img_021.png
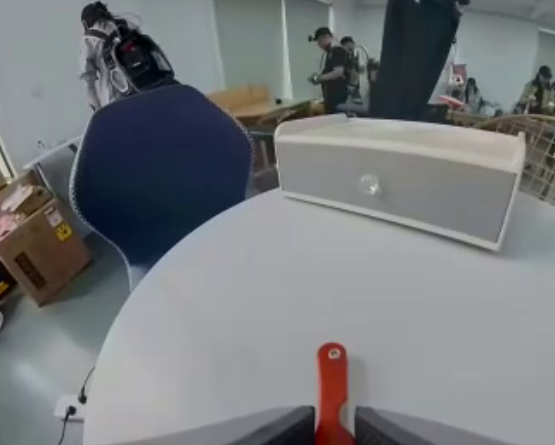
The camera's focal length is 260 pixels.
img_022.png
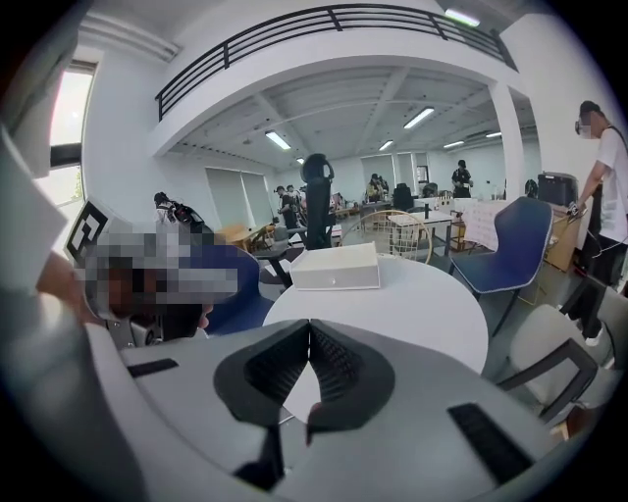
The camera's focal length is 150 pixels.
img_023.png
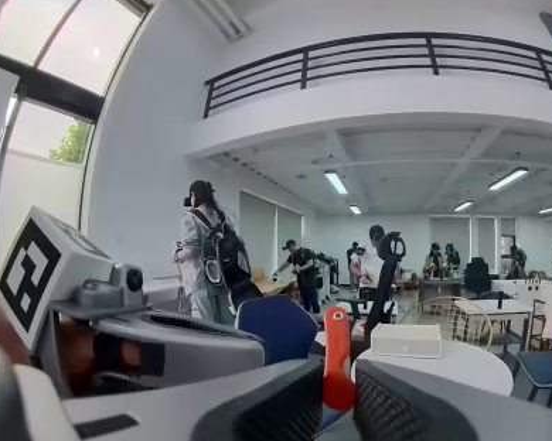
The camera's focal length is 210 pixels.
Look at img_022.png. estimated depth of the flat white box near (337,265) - 0.378 meters
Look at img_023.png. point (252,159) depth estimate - 3.850 meters
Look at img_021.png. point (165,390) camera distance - 0.132 meters
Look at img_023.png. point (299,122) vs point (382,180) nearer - Point (299,122)
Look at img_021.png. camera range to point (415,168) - 0.189 meters
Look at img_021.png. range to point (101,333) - 1.181 meters
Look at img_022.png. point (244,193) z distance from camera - 4.249 meters
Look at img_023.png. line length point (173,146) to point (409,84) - 2.897 meters
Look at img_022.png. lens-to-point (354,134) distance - 3.720 meters
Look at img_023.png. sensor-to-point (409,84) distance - 1.719 meters
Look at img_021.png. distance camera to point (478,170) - 0.153 meters
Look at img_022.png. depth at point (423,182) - 4.909 meters
